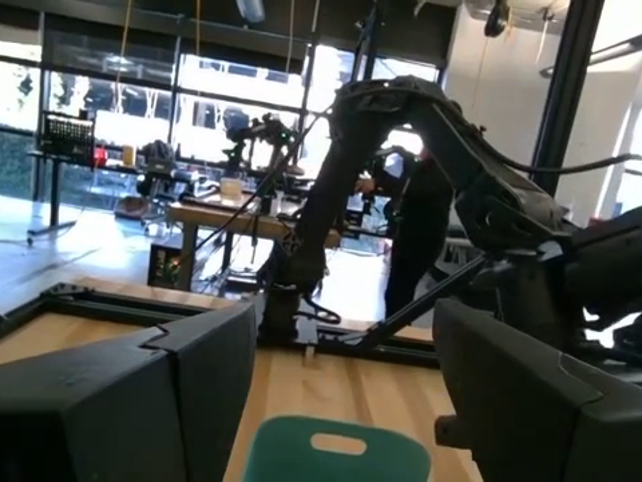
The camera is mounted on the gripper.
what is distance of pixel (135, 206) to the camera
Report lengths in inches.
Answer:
The depth is 165.9 in.
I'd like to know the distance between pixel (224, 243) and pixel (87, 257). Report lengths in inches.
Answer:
They're about 50.4 in apart.
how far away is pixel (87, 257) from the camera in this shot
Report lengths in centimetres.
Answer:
The camera is 339.5 cm from pixel (87, 257).
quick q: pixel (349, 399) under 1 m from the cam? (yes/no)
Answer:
Yes
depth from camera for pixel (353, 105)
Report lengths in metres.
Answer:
Estimated at 0.510 m.
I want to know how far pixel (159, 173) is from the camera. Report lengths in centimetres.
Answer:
377.2 cm from the camera.
